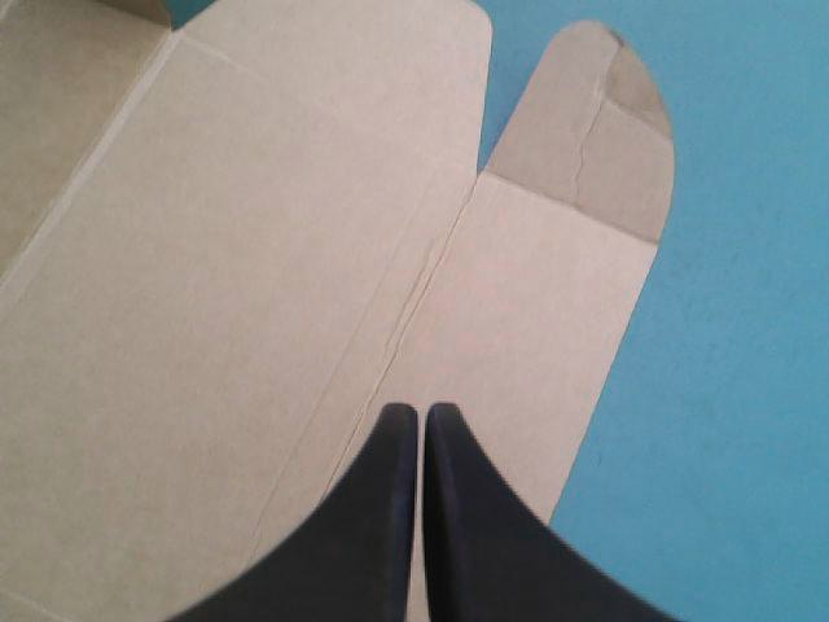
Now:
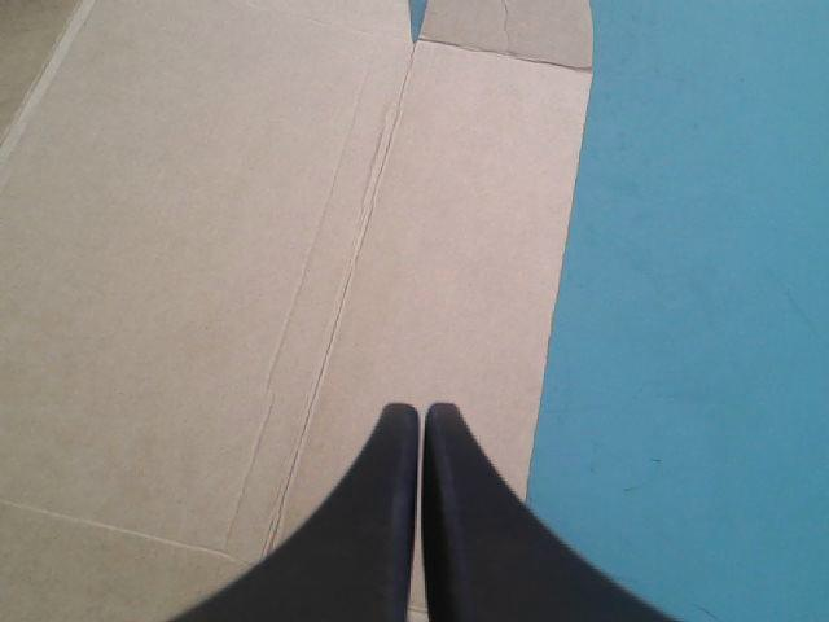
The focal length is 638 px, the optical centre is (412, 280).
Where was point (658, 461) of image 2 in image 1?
out of view
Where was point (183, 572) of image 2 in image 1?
out of view
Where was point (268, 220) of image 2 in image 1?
[292, 350]
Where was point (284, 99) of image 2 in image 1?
[331, 215]
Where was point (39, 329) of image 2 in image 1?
[52, 428]
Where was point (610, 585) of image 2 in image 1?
on the gripper
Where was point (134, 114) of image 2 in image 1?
[179, 206]
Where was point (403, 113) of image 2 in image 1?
[449, 252]
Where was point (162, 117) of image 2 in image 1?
[207, 214]
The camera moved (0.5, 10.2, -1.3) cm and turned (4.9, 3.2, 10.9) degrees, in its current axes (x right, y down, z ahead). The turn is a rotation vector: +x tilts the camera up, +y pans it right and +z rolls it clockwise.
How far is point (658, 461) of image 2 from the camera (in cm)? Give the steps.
Same point in image 1: out of view, so can't triangulate
Depth ~ 27.6 cm
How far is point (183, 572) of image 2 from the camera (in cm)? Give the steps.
Same point in image 1: out of view, so can't triangulate
Depth ~ 25.6 cm
